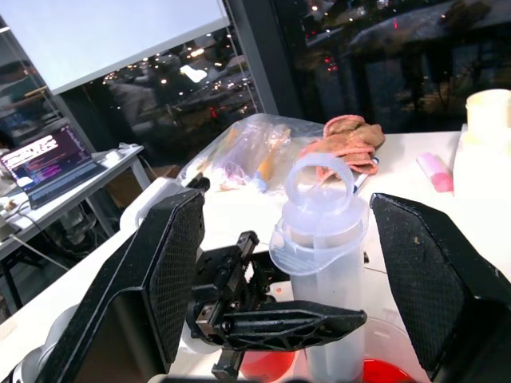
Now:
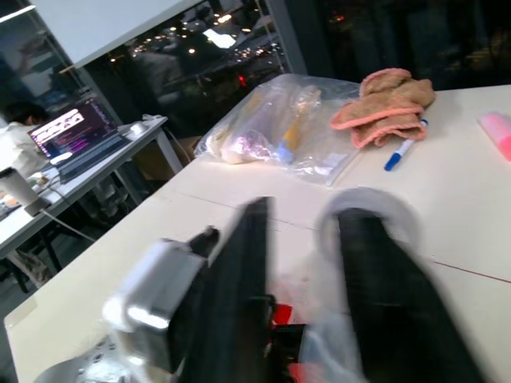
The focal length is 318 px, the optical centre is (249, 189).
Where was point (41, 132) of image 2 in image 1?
[12, 157]
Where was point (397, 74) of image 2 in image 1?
[353, 119]
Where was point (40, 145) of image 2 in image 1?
[10, 170]
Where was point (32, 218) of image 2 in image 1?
[1, 243]
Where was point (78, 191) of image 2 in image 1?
[50, 217]
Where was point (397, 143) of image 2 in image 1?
[354, 176]
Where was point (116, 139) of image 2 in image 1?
[91, 166]
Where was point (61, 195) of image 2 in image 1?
[33, 221]
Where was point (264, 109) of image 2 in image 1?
[241, 144]
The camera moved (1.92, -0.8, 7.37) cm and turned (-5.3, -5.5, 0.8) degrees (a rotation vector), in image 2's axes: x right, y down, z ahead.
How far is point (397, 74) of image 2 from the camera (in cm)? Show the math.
Same point in image 1: (353, 119)
Lens distortion: small
Without the rotation = (353, 119) rotated by (5.3, 5.5, -0.8) degrees = (390, 82)
Shift in y = 82 - 74 = 8 px, too small to triangulate
Depth ≈ 57.5 cm
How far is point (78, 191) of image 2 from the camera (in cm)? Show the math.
Same point in image 1: (50, 217)
Lens distortion: small
Without the rotation = (50, 217) rotated by (5.3, 5.5, -0.8) degrees = (91, 189)
Shift in x = 91 - 78 = 13 px
Pixels from centre = 91 - 249 = -158 px
Depth = (focal length * move right - pixels from centre * move ahead) / shift = (318 * 1.92 - (-158) * 7.37) / 13 = (610.56 - (-1164.46)) / 13 = 1775.02 / 13 = 136.5 cm
